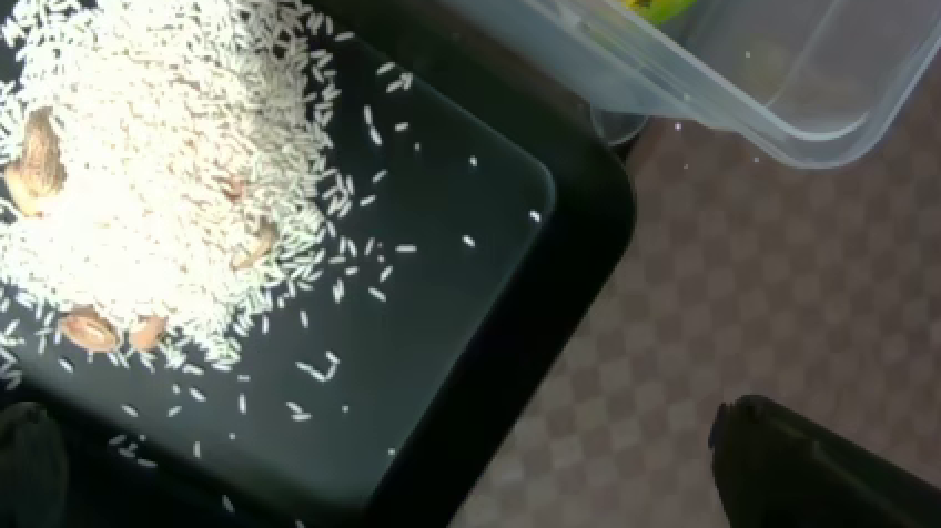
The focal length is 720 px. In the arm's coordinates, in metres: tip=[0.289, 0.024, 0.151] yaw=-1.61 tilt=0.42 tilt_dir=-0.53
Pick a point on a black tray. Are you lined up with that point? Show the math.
Black tray: at (373, 502)
Spot straight below the gripper: (285, 243)
Gap right in the picture: about 0.032 m
Gap up in the picture: about -0.098 m
Picture right, in the arm's axes = (cos(yaw), sin(yaw)) = (cos(-1.61), sin(-1.61)) = (-0.039, -0.999)
Picture up, in the arm's axes = (-sin(yaw), cos(yaw)) = (0.999, -0.039)
Move = gap right * picture right + gap up * picture up = 0.032 * (-0.039, -0.999) + (-0.098) * (0.999, -0.039) = (-0.099, -0.028) m
Goal = tip + move = (0.289, 0.024) + (-0.099, -0.028) = (0.190, -0.004) m
Length of the move = sqrt((-0.099)^2 + (-0.028)^2) = 0.103 m
Lined up (within 0.02 m)? 0.103 >= 0.02, so no
